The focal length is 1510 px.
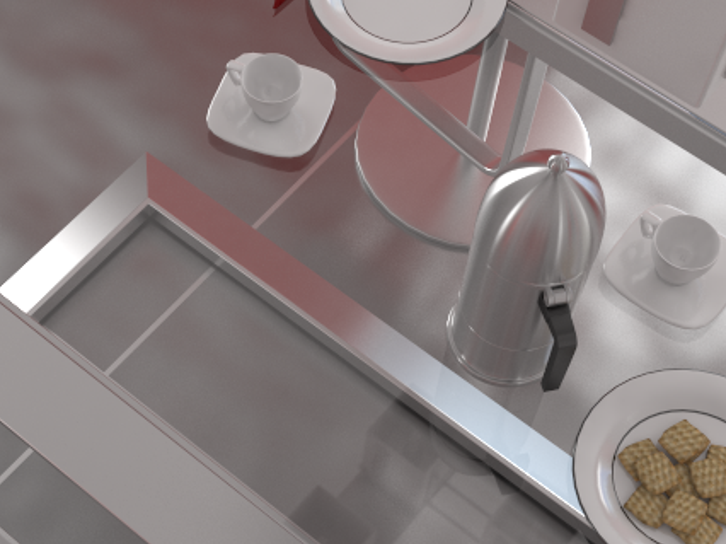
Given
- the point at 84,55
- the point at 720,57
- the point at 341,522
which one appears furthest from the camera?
the point at 84,55

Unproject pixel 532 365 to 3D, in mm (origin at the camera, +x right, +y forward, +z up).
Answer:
(154, 1405, -87)

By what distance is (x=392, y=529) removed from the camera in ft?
4.41

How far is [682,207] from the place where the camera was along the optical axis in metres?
1.54

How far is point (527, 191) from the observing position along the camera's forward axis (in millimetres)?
1228

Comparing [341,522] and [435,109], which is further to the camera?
[435,109]

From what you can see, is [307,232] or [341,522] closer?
[341,522]

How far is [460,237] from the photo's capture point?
1.51m

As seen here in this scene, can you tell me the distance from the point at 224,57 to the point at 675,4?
84cm

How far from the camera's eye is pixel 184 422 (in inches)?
54.6

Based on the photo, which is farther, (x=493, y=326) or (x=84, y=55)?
(x=84, y=55)

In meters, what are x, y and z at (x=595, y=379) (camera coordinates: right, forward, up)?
(0.22, 1.44, -0.10)

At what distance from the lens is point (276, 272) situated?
1.48 meters

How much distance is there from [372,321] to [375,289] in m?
0.04

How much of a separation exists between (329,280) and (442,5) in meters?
0.36

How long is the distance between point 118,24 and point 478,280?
1.79 ft

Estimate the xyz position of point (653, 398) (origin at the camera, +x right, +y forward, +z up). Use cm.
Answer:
(27, 142, -12)

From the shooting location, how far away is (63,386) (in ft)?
4.59

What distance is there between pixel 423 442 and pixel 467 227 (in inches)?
9.5

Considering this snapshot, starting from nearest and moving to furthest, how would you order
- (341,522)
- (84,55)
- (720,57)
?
(720,57) < (341,522) < (84,55)

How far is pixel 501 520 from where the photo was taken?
136cm

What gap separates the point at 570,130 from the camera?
5.20 feet

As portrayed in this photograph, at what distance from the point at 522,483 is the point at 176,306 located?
368mm
